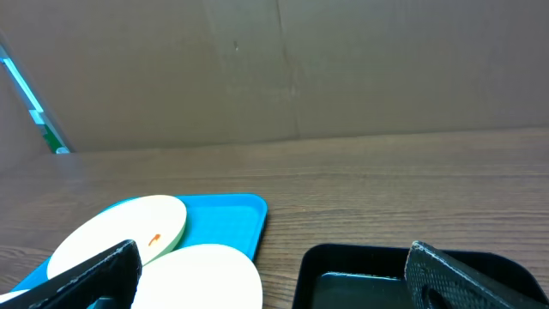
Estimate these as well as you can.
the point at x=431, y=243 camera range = 31.2 centimeters
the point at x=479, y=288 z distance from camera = 6.3 centimeters
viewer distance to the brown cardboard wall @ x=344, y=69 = 55.1 centimeters
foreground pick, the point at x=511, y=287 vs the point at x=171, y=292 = the point at x=511, y=287
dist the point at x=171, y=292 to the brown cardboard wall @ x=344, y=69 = 47.6 centimeters
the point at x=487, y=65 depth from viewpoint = 48.1 centimeters
